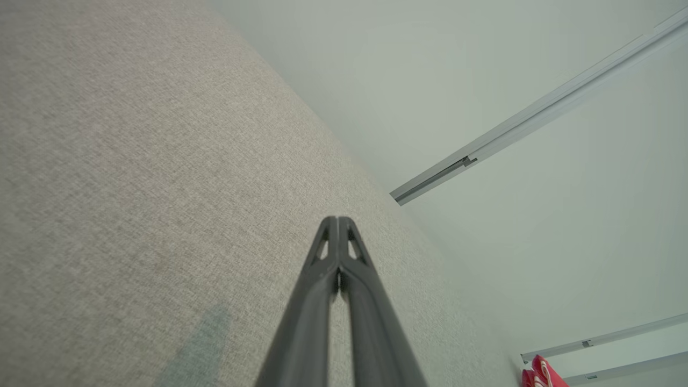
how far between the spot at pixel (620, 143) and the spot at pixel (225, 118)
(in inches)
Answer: 34.7
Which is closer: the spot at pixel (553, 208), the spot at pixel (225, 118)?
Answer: spot at pixel (225, 118)
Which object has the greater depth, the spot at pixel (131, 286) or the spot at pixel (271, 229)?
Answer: spot at pixel (271, 229)
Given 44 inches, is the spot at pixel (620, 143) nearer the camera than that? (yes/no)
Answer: Yes.
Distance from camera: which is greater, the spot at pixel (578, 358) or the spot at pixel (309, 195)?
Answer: spot at pixel (578, 358)
